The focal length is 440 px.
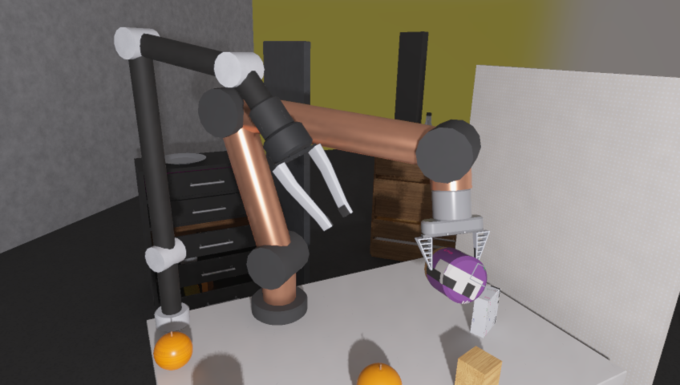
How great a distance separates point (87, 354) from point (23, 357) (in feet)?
0.830

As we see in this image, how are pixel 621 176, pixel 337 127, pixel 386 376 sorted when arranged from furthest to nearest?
pixel 621 176 > pixel 337 127 > pixel 386 376

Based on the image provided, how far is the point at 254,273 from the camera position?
965 millimetres

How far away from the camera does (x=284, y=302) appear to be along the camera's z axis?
3.254 ft

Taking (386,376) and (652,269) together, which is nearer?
(386,376)

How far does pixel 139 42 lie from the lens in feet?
2.533

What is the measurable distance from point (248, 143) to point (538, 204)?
2.322 ft

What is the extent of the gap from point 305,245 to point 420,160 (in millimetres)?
366

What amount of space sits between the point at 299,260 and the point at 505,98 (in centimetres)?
66.4

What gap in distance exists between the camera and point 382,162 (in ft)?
8.475

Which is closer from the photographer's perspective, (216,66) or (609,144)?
(216,66)

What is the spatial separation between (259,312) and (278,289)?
0.218 ft

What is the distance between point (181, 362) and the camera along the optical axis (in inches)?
32.20

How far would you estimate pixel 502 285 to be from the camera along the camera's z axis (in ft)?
4.021

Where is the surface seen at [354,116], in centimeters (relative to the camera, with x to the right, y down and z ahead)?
(2.8, -14.2, 83.4)

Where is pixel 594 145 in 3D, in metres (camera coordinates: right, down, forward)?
(0.539, -0.099, 0.942)

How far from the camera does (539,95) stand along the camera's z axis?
1.048 metres

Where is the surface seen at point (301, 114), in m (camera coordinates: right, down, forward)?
(-0.075, -0.150, 0.854)

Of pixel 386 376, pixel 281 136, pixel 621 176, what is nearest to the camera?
pixel 281 136

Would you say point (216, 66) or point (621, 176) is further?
point (621, 176)

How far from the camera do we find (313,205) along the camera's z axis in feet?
2.250

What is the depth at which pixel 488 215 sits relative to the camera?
1.240 m

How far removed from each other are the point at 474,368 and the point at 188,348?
1.700ft
